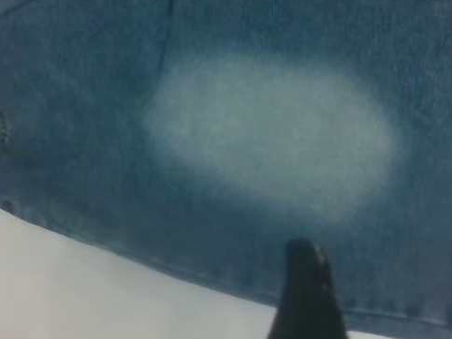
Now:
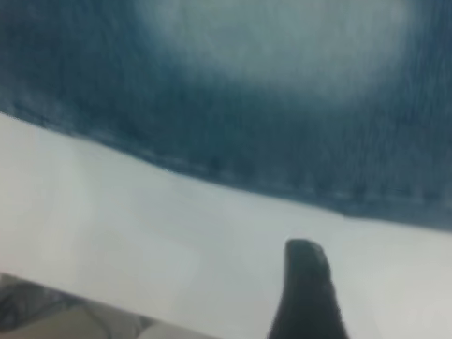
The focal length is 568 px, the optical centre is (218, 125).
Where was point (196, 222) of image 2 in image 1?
[197, 327]
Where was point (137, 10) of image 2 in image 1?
[148, 125]
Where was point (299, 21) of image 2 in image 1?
[297, 144]
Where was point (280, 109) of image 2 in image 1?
[278, 222]
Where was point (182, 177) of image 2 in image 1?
[184, 282]
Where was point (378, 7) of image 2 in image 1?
[366, 137]
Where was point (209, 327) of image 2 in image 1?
out of view
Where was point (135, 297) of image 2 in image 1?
out of view
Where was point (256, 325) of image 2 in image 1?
out of view
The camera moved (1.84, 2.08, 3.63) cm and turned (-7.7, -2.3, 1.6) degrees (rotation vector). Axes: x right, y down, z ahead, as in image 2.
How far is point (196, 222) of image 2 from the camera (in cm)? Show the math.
Match in image 1: (197, 327)
Lens distortion: small
Without the rotation = (197, 327) rotated by (7.7, 2.3, -1.6) degrees = (225, 245)
Shift in x = 225 - 196 = 29 px
Pixels from centre = 225 - 218 = 7 px
Depth = (focal length × move right - pixels from centre × move ahead) / shift = (568 × 1.84 - 7 × 3.63) / 29 = (1045.12 - 25.41) / 29 = 1019.71 / 29 = 35.2 cm
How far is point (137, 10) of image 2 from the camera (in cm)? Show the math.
Match in image 1: (148, 125)
Lens distortion: small
Without the rotation = (148, 125) rotated by (7.7, 2.3, -1.6) degrees = (170, 50)
Shift in y = 50 - 10 = 40 px
Pixels from centre = 50 - 125 = -75 px
Depth = (focal length × move down - pixels from centre × move ahead) / shift = (568 × 2.08 - (-75) × 3.63) / 40 = (1181.44 - (-272.25)) / 40 = 1453.69 / 40 = 36.3 cm
